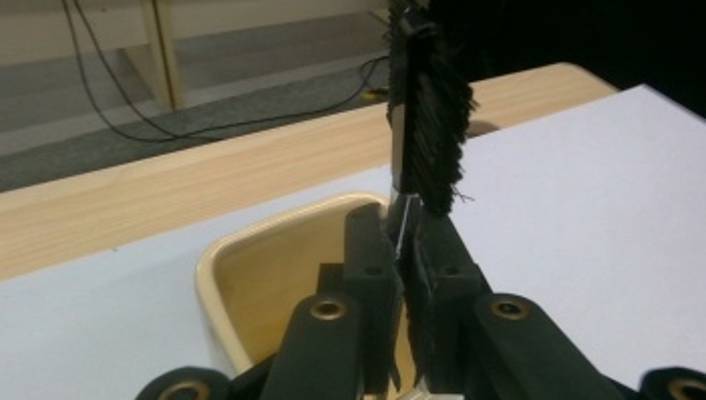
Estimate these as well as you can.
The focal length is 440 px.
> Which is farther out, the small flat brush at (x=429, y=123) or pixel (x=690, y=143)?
Pixel (x=690, y=143)
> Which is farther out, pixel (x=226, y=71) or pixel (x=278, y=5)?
Pixel (x=226, y=71)
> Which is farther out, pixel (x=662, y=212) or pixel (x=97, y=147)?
Pixel (x=97, y=147)
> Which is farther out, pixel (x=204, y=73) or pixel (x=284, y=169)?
Pixel (x=204, y=73)
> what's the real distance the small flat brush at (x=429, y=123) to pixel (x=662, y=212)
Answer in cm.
38.2 cm
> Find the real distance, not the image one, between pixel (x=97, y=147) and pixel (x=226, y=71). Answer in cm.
56.5 cm
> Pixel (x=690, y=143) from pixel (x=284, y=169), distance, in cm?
42.0 cm
